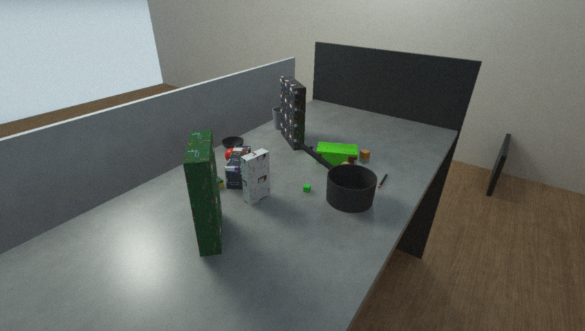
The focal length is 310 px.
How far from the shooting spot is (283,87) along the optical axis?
1451 mm

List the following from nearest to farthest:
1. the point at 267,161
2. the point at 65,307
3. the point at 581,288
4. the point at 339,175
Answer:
the point at 65,307 → the point at 267,161 → the point at 339,175 → the point at 581,288

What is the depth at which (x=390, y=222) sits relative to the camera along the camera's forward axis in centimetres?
101.5

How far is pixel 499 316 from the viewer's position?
1768 mm

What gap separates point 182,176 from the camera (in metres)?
1.234

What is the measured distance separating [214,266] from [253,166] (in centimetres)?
33.2

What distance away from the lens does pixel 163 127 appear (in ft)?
4.557

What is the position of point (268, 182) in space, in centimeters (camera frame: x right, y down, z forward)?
(-8.6, 5.9, 110.3)

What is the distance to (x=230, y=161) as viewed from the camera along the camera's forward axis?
1161 millimetres

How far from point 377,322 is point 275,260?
116.7 centimetres

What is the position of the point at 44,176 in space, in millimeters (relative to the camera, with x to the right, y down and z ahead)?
(-835, 36, 1057)

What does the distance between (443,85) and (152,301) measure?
1588mm

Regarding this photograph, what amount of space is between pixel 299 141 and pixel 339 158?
8.60 inches

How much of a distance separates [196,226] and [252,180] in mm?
275

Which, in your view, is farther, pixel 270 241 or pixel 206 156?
pixel 270 241

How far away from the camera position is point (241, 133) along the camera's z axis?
1.837 m

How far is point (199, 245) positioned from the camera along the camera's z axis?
85.4 centimetres

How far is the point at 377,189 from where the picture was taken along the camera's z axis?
3.868 feet

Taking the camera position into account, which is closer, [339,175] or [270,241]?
[270,241]

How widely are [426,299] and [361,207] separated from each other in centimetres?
118.5

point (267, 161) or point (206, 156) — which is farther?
point (267, 161)

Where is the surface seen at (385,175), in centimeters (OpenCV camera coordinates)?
(36.8, 4.0, 124.8)

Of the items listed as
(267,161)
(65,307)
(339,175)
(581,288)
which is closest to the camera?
(65,307)
